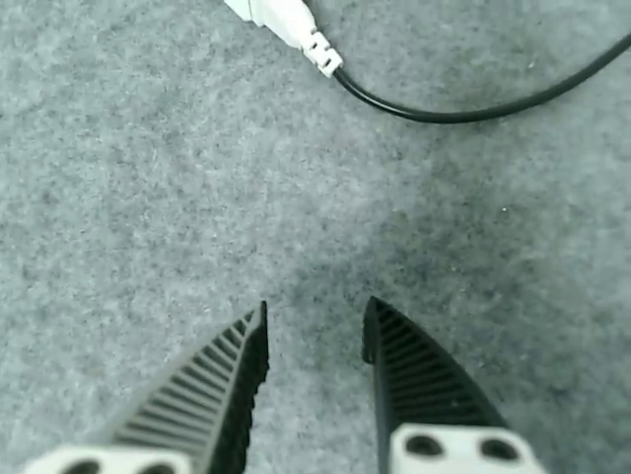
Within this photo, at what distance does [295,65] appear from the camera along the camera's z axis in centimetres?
16.6

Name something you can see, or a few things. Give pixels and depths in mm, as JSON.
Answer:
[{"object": "lone plug", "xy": [280, 24], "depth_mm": 161}]

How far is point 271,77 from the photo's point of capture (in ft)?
0.547

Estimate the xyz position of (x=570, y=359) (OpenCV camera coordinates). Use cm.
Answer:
(9.2, 4.4, 15.7)

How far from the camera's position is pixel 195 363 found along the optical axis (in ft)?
0.321

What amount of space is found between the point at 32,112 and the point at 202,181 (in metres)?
0.075

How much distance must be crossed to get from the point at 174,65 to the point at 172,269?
77 mm

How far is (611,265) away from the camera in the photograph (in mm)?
155

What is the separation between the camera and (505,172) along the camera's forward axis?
0.518ft

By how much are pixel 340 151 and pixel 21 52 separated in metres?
0.134

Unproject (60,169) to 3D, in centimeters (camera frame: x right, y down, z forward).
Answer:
(-9.6, -2.5, 17.7)

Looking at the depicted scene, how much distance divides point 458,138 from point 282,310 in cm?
8.9

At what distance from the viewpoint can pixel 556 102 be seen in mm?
156

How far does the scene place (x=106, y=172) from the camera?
175 mm

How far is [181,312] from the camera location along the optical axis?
172 mm
